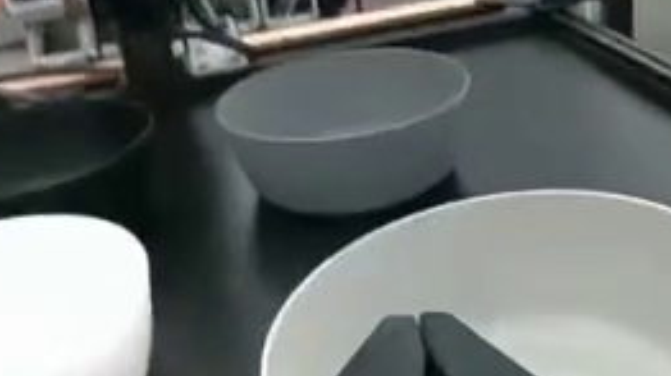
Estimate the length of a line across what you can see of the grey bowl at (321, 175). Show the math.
True size: about 13.6 cm
Edges: (231, 149), (457, 117)
Size in pixels = sqrt((457 - 231)^2 + (149 - 117)^2) = 228 px
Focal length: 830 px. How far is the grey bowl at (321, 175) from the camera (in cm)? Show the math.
Depth = focal length * true size / size in pixels = 830 * 13.6 / 228 = 49.5 cm
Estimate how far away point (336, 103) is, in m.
0.620
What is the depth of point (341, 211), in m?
0.498
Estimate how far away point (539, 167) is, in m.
0.530
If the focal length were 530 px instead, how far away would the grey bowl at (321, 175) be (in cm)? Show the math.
Depth = focal length * true size / size in pixels = 530 * 13.6 / 228 = 31.6 cm
